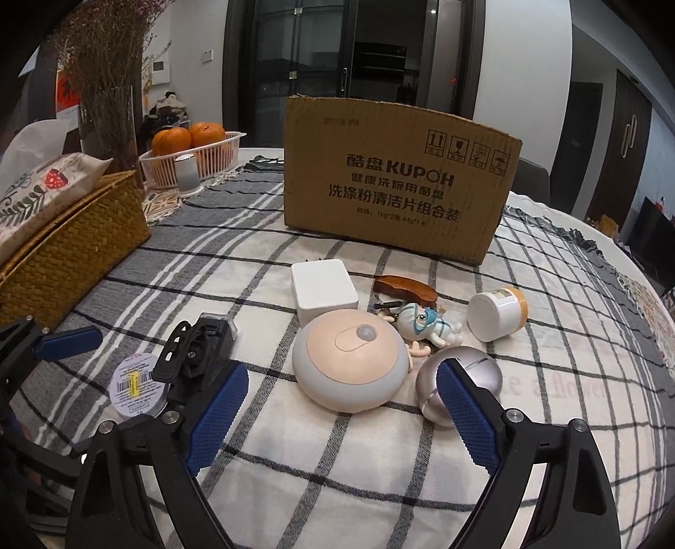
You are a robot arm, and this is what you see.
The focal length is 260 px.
Distance of the cardboard box seen at 397,190 relative to the oranges seen at 188,137? 43.7 centimeters
Which is more close to camera, the white square block seen at 323,289 or the peach-and-white dome seen at 350,363? The peach-and-white dome
Camera-wise, the oranges seen at 188,137 or the little figurine seen at 426,327, which is closer? The little figurine
Looking at the peach-and-white dome seen at 350,363, how wide is it? 6.8 centimeters
Identify whichever of the cardboard box seen at 397,190 and the white jar seen at 498,313 lies farther from the camera. The cardboard box
